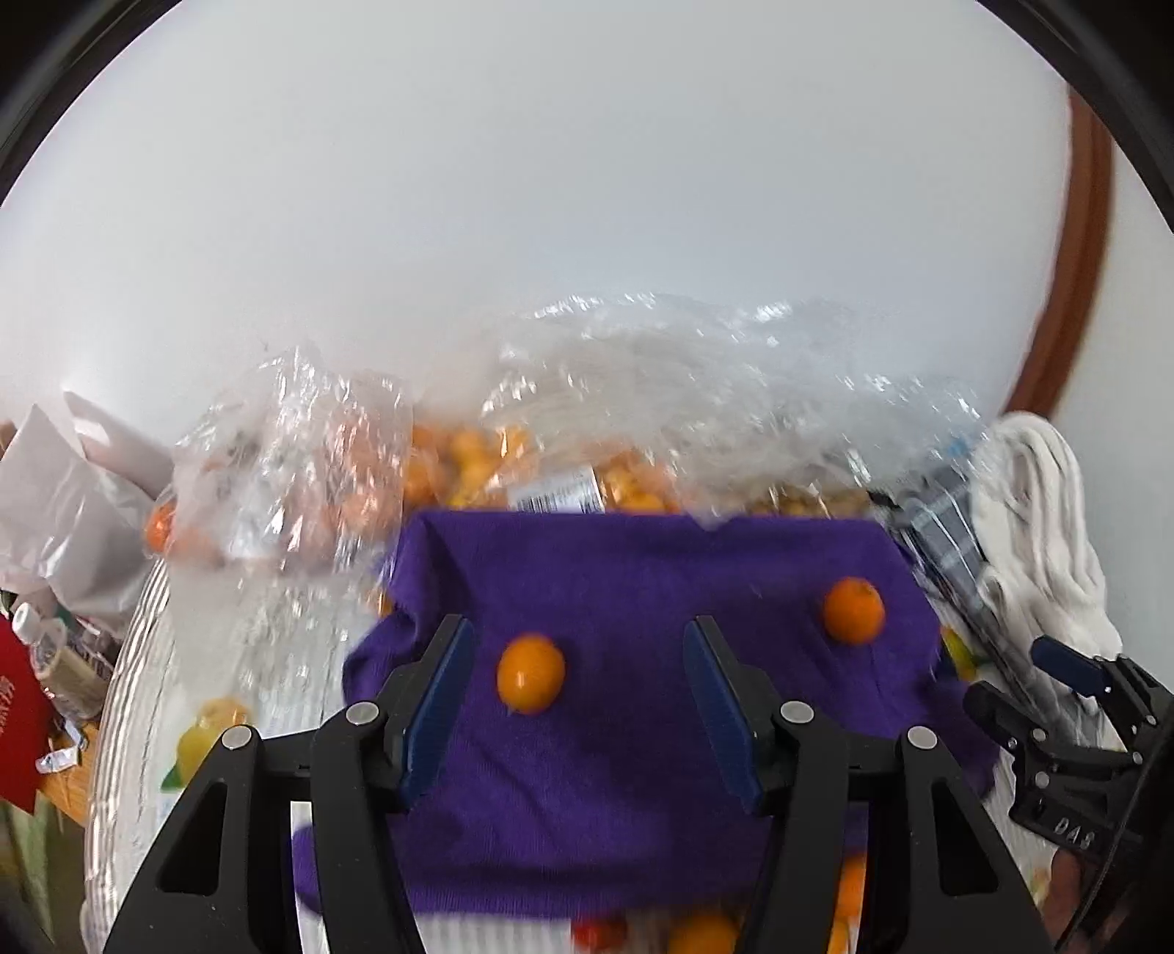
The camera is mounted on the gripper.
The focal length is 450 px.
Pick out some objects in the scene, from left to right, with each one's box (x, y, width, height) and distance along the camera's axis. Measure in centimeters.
clear plastic bag: [165, 348, 246, 227], 22.6 cm
purple cloth: [343, 511, 652, 407], 17.7 cm
orange fruit: [404, 449, 43, 59], 26.2 cm
orange fruit: [411, 423, 36, 29], 27.3 cm
clear plastic bag: [414, 294, 568, 226], 29.1 cm
orange fruit: [448, 428, 44, 39], 27.7 cm
orange fruit: [459, 456, 41, 38], 26.9 cm
orange fruit: [495, 425, 38, 34], 26.8 cm
orange fruit: [497, 633, 69, 82], 19.5 cm
orange fruit: [620, 492, 46, 22], 28.0 cm
orange fruit: [823, 578, 63, 68], 23.1 cm
plaid cloth: [889, 462, 212, 282], 29.1 cm

